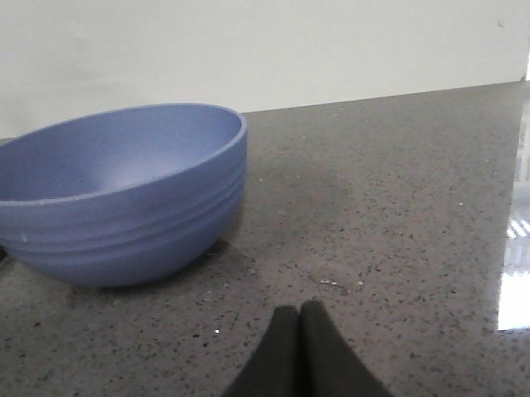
The pale periwinkle-blue bowl @ (114, 197) — how much sideways and how much up or down to line up (cm)? Use signs: + is left and up. -> (+7.6, +1.1)
How far must I push the gripper forward so the fingertips line up with the pale periwinkle-blue bowl @ (114, 197) (cm)? -> 8.1
